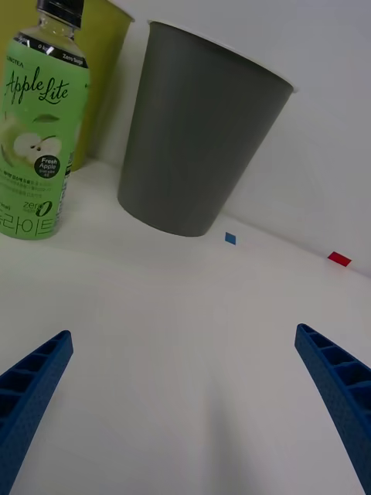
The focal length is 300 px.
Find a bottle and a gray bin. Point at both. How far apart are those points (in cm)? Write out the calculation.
Bottle: at (42, 124), depth ≈ 23.9 cm
Gray bin: at (198, 131), depth ≈ 35.2 cm
Gap in the image plane ≈ 13.4 cm
Depth gap = 35.2 - 23.9 = 11.3 cm
Total distance = √(gap in the image plane² + depth gap²) = √(13.4² + 11.3²) = 17.5 cm
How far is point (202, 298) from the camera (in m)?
0.326
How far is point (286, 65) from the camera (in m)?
0.474
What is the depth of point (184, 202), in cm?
40.3
